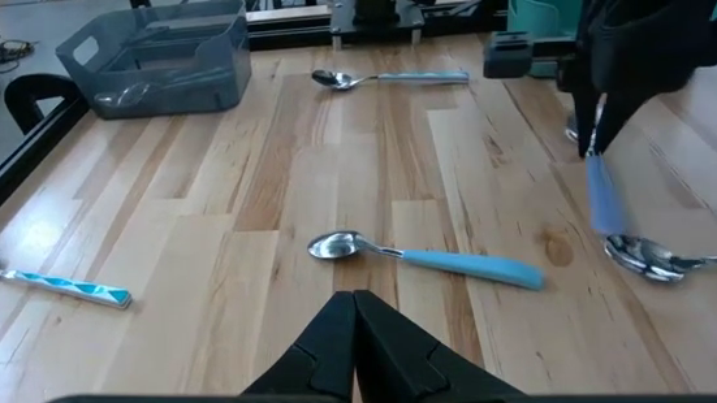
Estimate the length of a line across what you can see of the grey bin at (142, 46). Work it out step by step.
True span ≈ 20.2 cm
Edges: (67, 69), (248, 52)
Span in pixels = sqrt((248 - 67)^2 + (69 - 52)^2) = 182 px
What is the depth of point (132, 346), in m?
0.266
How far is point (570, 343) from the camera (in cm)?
23.6
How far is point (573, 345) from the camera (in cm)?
23.6
